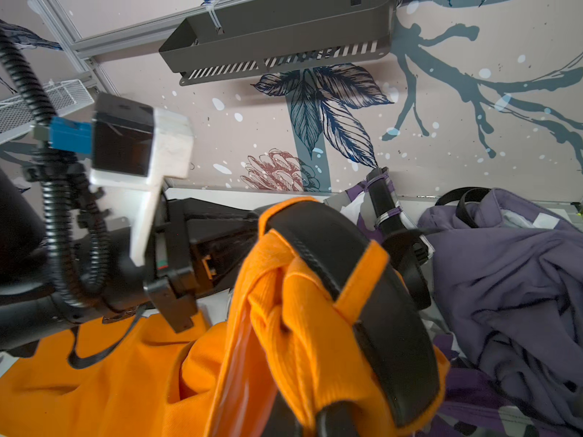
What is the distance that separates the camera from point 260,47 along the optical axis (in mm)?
380

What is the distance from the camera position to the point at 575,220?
462 mm

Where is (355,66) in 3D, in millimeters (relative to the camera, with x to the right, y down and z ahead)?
(134, -297, 500)

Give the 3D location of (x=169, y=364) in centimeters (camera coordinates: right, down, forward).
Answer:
(-18.6, 21.1, 39.7)

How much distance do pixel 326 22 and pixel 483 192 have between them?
16.90 inches

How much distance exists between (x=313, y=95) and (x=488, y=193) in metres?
0.424

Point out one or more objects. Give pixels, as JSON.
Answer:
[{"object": "black belt", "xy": [340, 242]}]

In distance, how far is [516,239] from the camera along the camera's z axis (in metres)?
0.343

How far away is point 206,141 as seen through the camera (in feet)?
2.559

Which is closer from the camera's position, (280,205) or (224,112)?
(280,205)

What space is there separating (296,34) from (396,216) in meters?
0.295

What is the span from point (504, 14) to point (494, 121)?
0.170 meters

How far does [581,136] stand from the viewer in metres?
0.415

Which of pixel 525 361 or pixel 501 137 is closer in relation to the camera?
pixel 525 361

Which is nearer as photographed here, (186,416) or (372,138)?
(186,416)

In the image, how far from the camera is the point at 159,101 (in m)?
0.748

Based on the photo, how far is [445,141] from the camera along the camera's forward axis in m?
0.520

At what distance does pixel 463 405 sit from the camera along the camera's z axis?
26.1 centimetres
